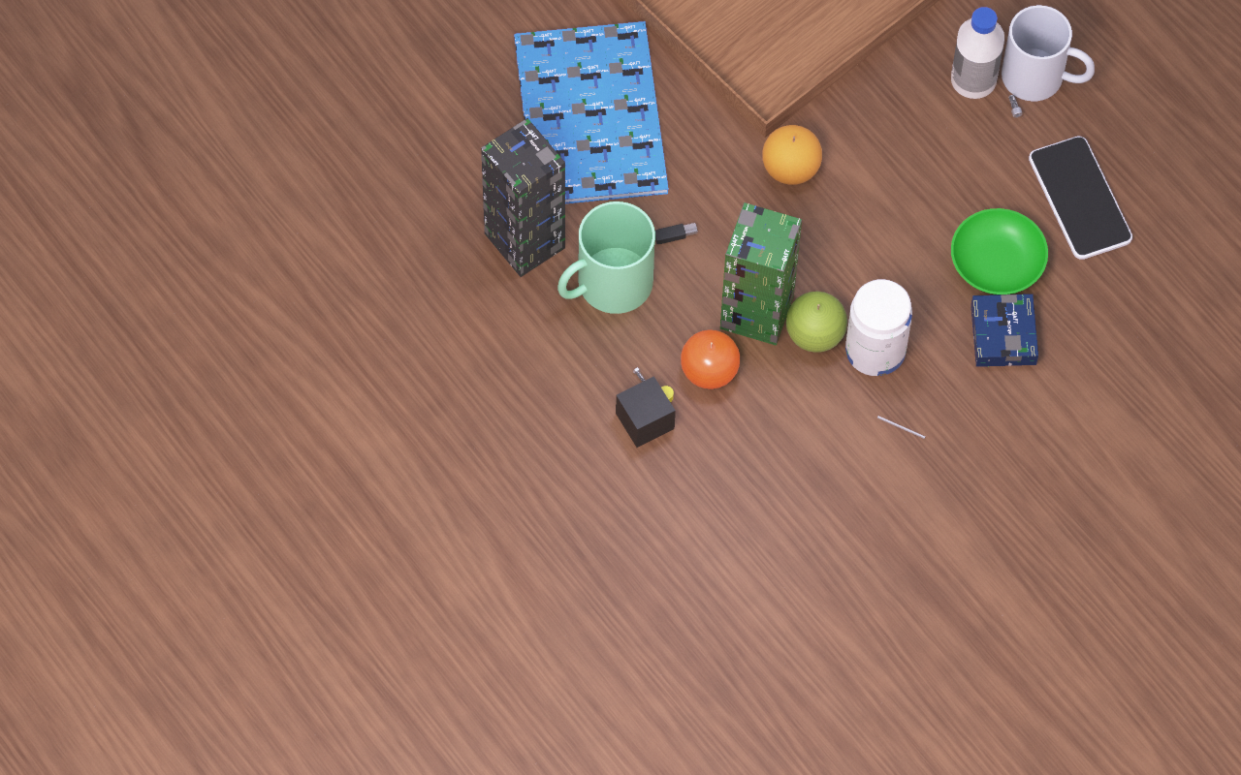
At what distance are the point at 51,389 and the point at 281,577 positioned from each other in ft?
1.208

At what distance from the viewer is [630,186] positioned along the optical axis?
4.959m

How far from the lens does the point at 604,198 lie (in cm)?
496.4

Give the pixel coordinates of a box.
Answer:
(1004, 330)

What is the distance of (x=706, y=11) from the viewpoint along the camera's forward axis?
5078mm

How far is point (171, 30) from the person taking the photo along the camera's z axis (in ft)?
16.604

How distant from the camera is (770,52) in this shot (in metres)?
5.053

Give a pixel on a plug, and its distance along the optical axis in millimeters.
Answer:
(675, 232), 4932 millimeters

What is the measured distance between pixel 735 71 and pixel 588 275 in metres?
0.372

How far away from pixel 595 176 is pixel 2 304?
2.384 feet

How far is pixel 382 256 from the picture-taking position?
16.166ft

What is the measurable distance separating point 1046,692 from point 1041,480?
267 mm

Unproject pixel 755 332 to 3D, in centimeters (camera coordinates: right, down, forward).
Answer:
(16.0, -6.5, 486.7)

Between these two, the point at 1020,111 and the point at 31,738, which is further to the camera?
the point at 1020,111

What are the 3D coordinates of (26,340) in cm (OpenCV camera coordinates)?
(-70.4, -5.6, 487.3)

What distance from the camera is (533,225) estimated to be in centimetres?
482.3

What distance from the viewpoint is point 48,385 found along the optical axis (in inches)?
190.85
